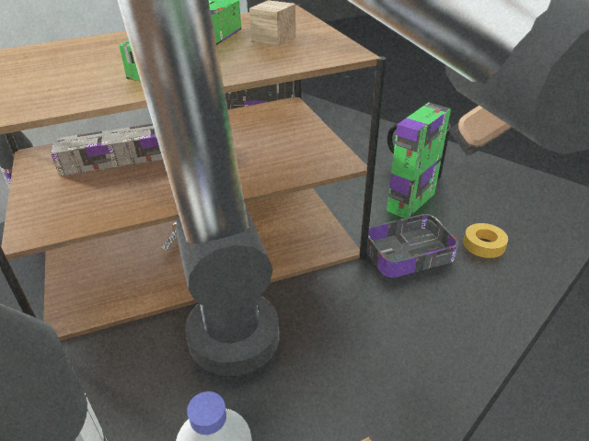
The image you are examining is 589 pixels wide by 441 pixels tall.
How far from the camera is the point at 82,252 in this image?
782 mm

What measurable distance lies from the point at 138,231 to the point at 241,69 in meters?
0.38

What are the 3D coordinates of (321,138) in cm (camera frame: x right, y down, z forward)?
(4.0, -12.4, 75.2)

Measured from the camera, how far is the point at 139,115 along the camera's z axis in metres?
1.17

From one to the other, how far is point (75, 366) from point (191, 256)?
0.839 feet

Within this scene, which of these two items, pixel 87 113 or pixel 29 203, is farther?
pixel 29 203

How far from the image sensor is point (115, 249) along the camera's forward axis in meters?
0.79

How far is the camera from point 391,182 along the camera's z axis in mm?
832

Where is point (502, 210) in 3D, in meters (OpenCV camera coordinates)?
(0.353, -0.016, 0.866)

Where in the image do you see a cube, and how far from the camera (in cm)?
(272, 23), 61.5 cm

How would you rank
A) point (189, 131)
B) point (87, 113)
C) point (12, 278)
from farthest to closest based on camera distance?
point (12, 278) > point (87, 113) > point (189, 131)

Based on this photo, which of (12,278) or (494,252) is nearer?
(12,278)

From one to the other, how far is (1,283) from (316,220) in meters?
0.51

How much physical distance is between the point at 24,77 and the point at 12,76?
17 millimetres

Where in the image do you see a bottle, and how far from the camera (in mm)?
[2,370], 313 mm

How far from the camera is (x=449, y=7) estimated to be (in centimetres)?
31.3

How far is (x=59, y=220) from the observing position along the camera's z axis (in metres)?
0.60

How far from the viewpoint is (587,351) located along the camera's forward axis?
1.39 m

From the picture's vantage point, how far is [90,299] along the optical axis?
0.70 m
